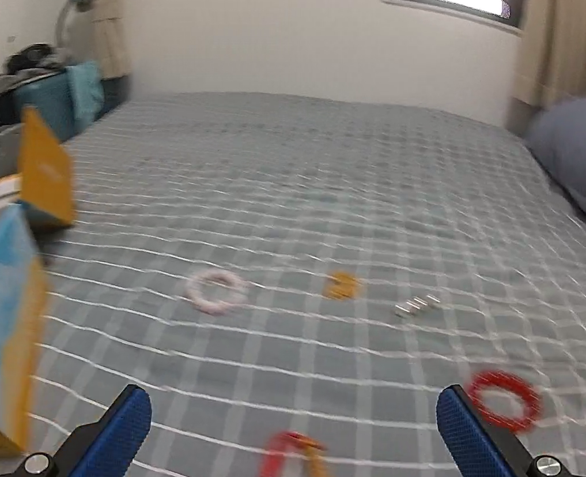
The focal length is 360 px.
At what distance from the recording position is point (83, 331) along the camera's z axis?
0.308 m

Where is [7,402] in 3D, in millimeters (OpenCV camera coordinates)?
(-232, 120, 193)

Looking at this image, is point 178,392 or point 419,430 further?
point 178,392

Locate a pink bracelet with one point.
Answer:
[216, 290]

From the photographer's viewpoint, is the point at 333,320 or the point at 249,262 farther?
the point at 249,262

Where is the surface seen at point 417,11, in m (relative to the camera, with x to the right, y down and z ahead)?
(0.402, -0.779, 0.963)

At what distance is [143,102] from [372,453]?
4.422 ft

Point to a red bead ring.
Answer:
(506,400)

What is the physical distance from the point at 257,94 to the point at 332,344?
1.068 m

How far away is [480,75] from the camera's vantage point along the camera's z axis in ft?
3.334

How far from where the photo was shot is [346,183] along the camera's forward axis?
0.682 metres

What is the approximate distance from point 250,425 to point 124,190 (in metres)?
0.556

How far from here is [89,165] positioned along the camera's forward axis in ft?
2.579

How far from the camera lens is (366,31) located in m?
1.040

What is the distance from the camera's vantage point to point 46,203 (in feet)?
1.273

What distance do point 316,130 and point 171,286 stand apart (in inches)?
28.26

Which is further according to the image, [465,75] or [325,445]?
[465,75]

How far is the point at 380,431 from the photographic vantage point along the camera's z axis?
236mm

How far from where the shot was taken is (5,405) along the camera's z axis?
0.188 m
